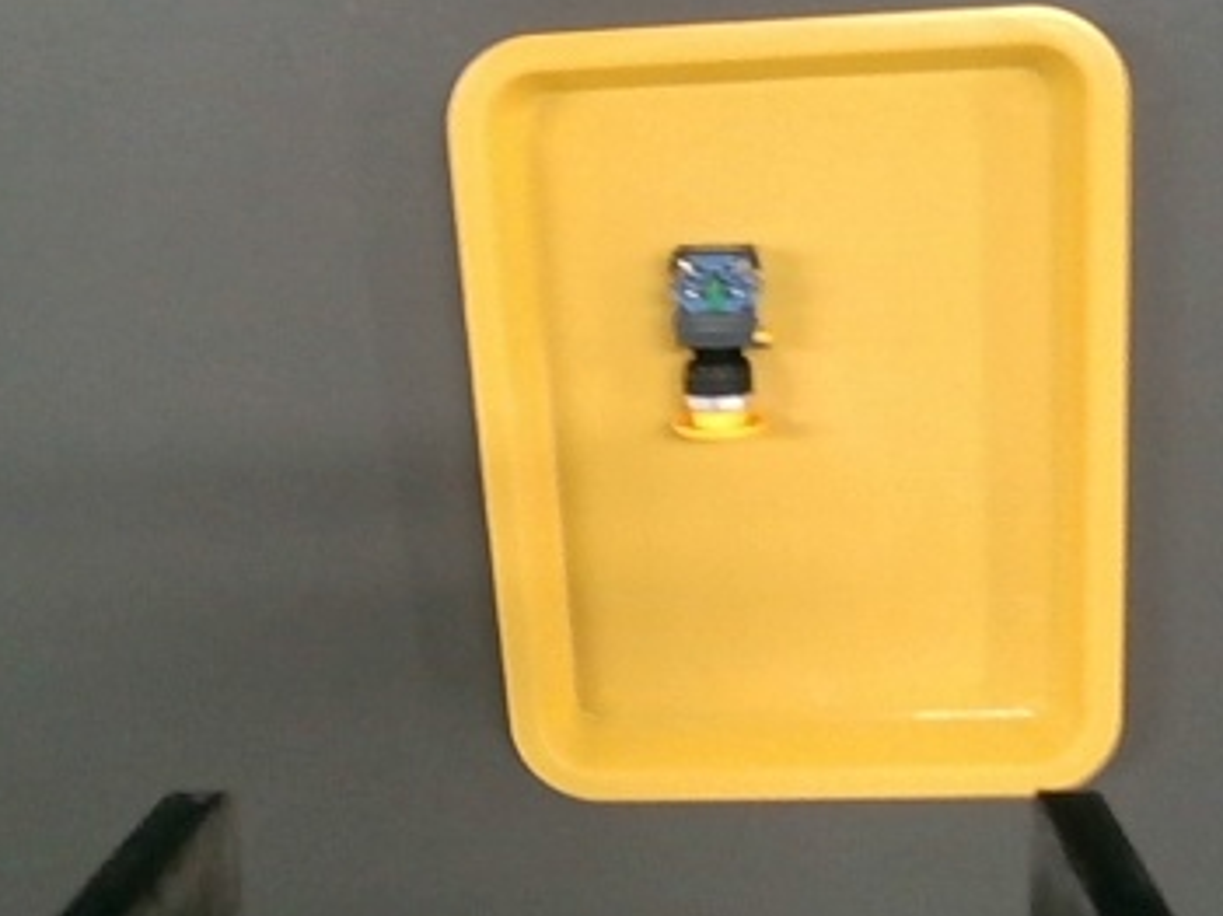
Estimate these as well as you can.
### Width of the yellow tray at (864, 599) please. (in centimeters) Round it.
26 centimeters.

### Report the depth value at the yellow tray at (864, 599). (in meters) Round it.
0.60 meters.

